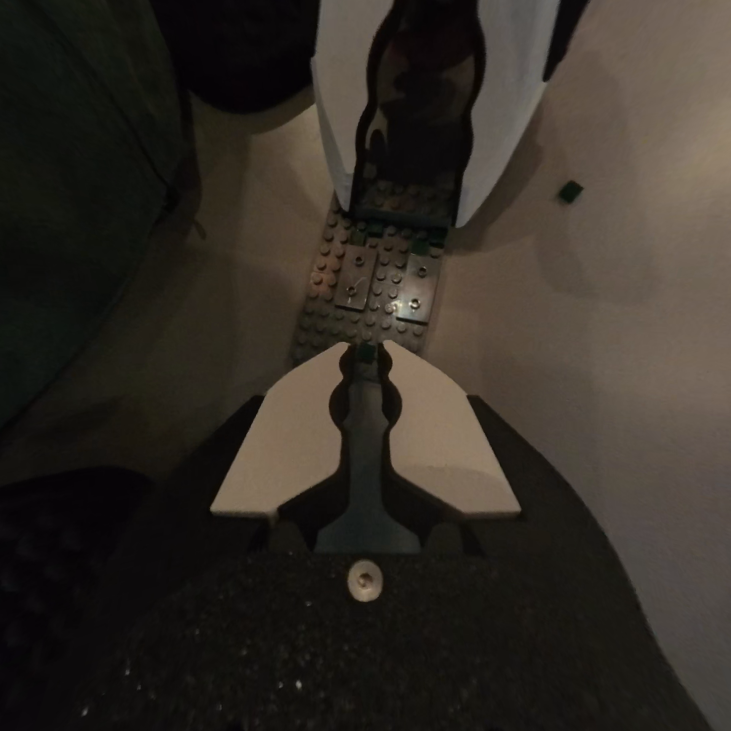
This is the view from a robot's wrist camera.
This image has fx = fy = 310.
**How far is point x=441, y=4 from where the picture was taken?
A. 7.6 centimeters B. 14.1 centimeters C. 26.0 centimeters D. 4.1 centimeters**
B.

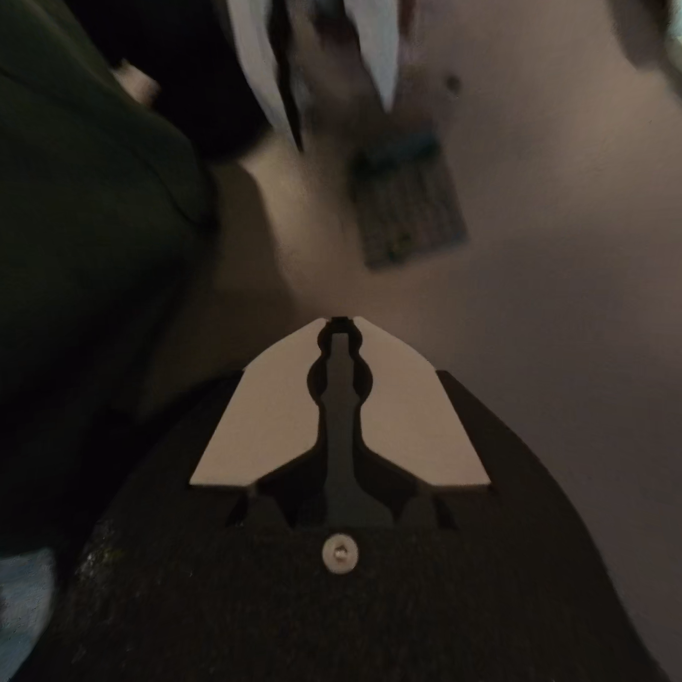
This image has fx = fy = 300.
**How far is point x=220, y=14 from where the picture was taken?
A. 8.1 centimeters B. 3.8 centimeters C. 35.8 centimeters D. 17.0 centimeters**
D.

